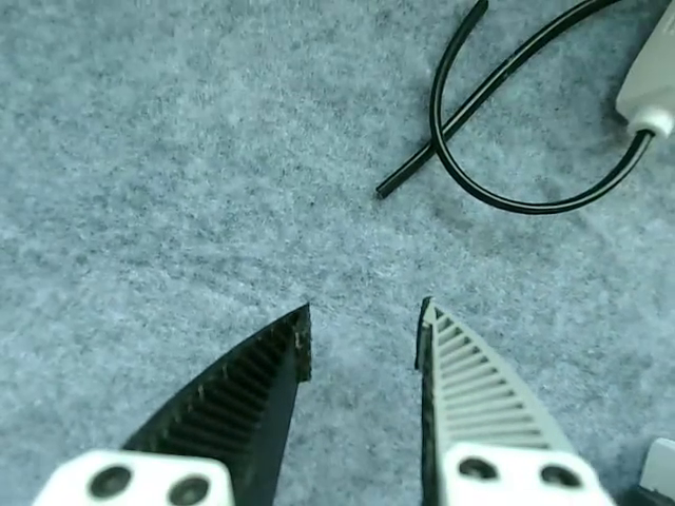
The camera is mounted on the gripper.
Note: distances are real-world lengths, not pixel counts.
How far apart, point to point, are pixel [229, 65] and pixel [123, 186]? 4.7 centimeters
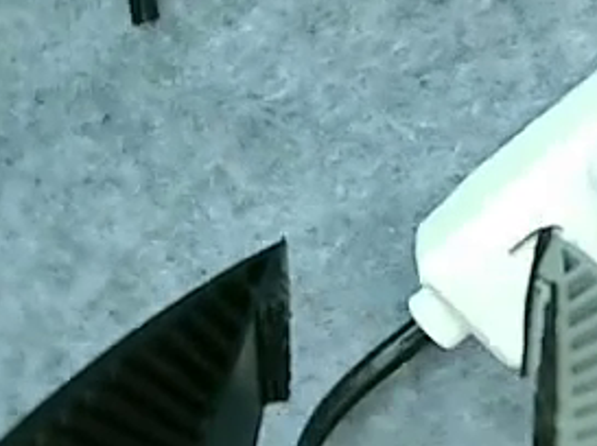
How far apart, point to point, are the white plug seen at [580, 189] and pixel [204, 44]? 6.6 centimeters
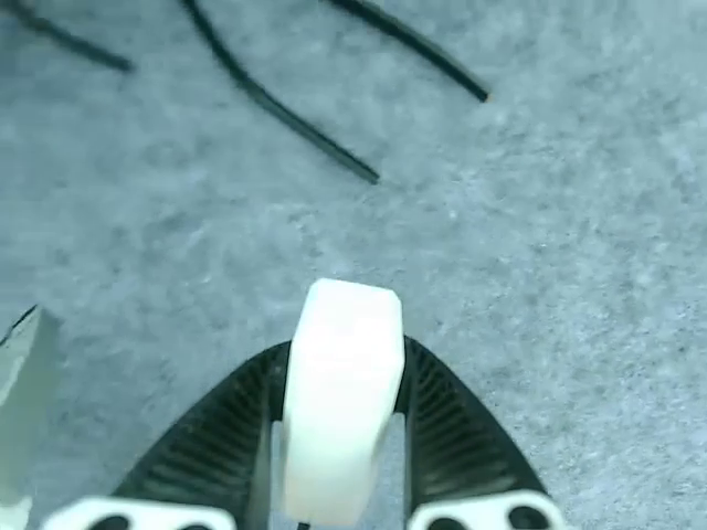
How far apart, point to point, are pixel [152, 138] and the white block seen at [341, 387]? 12.4 centimeters
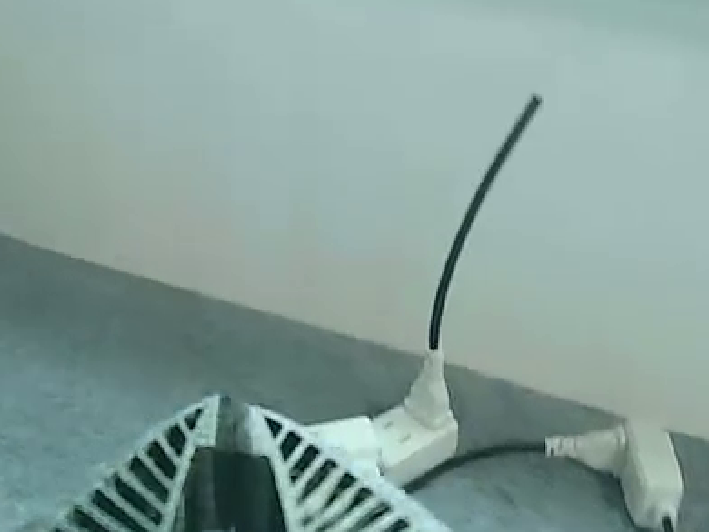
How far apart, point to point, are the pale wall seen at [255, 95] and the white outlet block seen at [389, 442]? 20.9 centimeters
